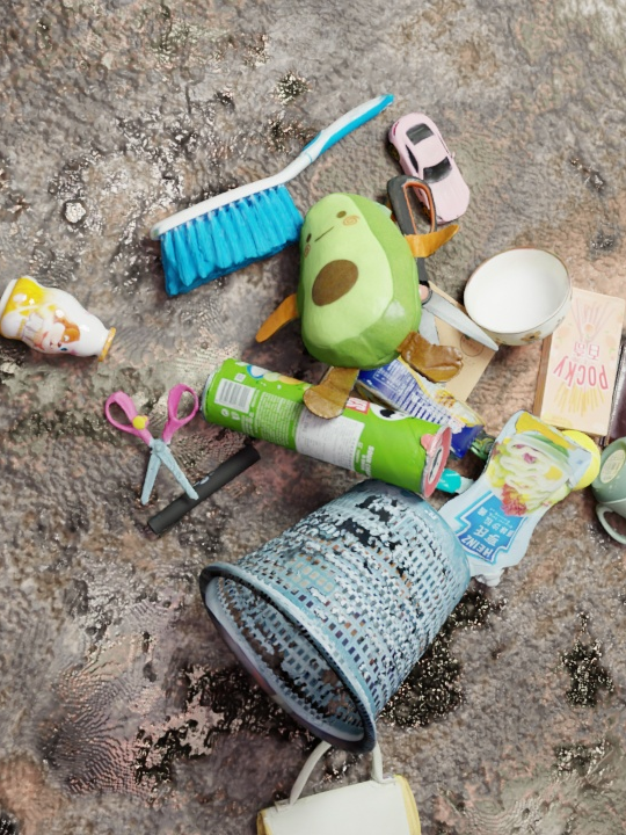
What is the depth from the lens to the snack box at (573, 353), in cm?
118.5
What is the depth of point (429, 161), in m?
1.121
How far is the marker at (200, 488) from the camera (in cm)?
106.8
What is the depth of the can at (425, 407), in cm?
109.6
